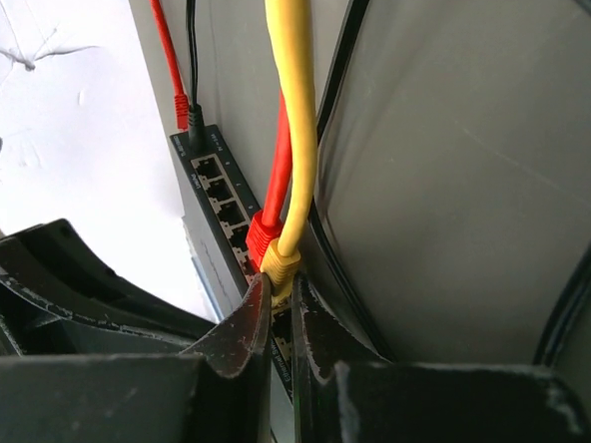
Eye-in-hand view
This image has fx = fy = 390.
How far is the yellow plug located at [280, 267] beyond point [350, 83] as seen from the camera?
~1.7 inches
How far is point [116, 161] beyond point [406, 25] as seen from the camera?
~17.5 inches
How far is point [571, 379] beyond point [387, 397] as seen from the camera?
~1.2 inches
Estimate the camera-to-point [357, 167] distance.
~3.9 inches
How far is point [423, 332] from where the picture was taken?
~3.8 inches
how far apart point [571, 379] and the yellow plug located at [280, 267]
~3.4 inches
